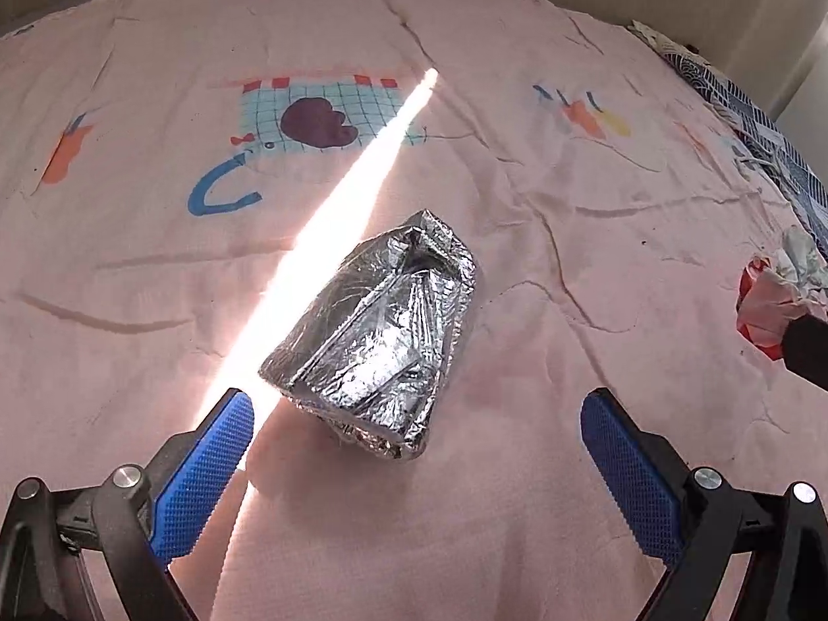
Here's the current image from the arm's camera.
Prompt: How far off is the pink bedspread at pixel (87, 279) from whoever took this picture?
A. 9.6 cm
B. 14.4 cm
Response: B

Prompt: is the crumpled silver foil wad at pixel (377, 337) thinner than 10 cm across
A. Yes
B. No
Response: A

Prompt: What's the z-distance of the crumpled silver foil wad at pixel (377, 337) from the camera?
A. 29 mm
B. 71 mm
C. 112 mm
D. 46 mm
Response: C

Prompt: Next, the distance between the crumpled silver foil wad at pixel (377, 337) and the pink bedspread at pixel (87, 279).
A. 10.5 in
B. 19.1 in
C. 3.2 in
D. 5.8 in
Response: D

